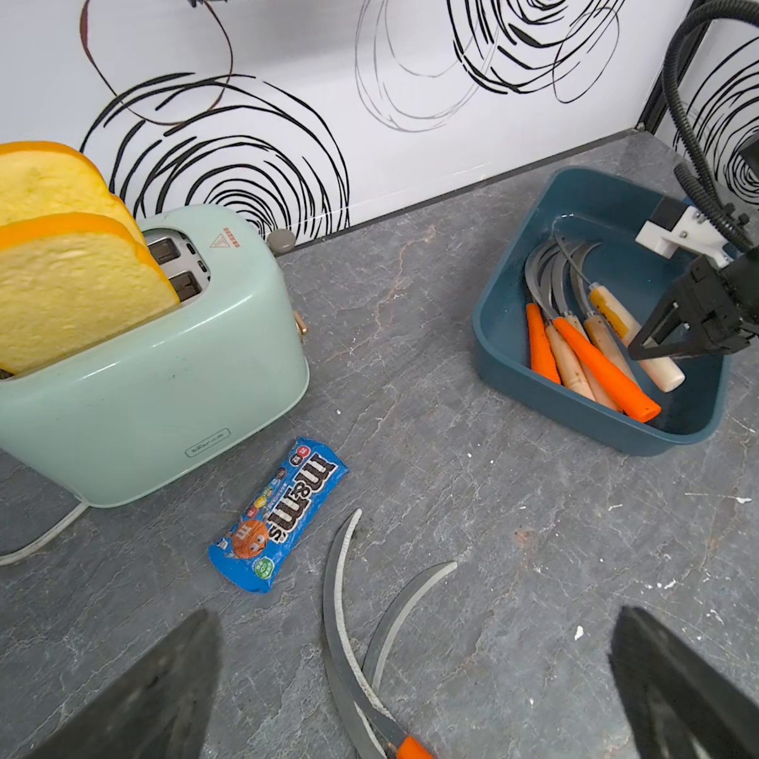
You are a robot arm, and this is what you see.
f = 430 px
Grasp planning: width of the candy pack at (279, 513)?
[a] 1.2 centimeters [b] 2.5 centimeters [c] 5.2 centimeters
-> c
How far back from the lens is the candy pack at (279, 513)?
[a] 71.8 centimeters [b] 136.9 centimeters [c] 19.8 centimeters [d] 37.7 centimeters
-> d
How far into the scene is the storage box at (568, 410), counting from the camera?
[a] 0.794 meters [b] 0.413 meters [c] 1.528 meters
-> b
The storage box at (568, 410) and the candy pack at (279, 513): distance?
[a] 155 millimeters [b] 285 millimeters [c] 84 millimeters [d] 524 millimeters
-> b
